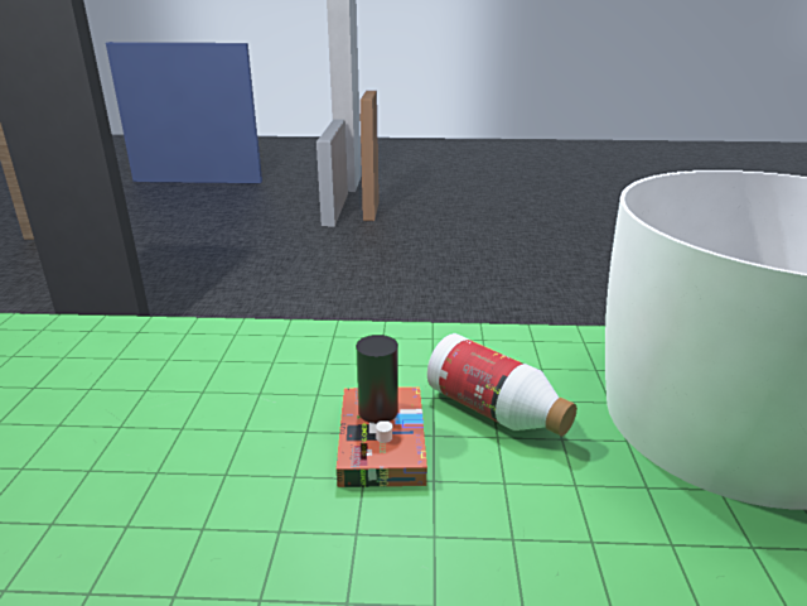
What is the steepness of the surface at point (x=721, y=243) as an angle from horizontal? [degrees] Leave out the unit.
87
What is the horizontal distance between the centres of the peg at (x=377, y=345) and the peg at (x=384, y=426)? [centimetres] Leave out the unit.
3.6
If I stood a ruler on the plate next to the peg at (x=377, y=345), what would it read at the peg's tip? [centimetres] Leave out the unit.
6.8
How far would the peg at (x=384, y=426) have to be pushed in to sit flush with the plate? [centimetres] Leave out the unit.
1.2
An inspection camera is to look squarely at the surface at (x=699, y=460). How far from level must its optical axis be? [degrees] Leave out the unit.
10
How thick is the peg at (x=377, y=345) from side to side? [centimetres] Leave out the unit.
3.6
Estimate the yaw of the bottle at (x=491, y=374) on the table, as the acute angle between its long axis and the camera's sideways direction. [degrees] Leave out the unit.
43
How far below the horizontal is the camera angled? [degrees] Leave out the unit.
27
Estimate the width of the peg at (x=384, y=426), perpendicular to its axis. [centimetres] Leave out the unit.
1.3
